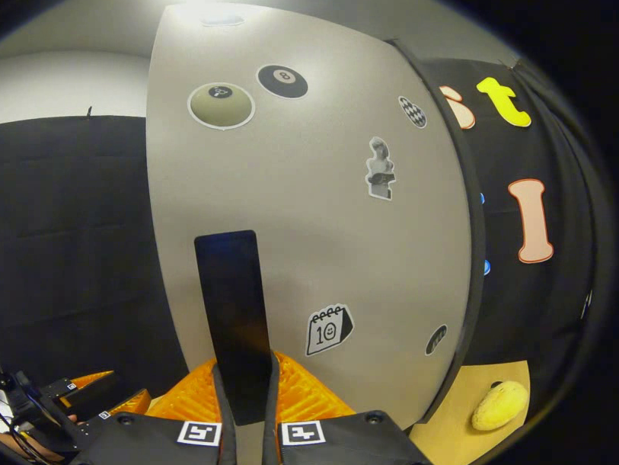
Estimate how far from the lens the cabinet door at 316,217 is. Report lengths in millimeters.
about 172 millimetres
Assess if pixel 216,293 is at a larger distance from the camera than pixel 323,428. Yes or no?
yes
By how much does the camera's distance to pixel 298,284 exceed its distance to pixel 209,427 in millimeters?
about 112 millimetres
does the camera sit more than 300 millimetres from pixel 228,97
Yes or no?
no
